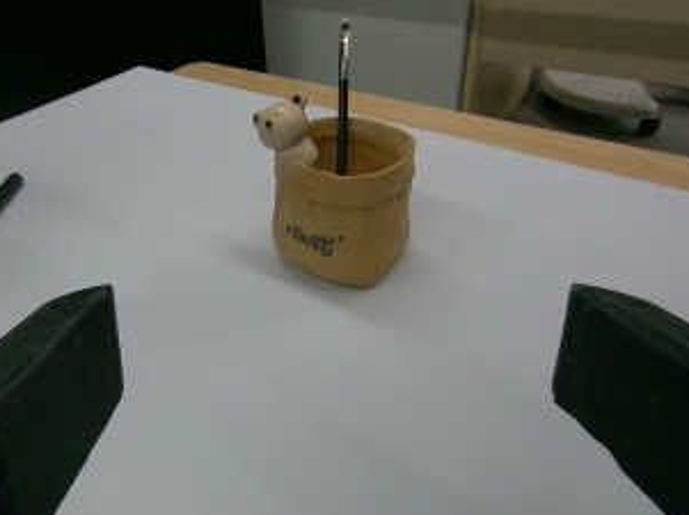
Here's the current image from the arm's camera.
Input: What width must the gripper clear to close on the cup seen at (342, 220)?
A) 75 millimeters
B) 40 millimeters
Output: A
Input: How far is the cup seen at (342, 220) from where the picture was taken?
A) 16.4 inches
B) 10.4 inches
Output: B
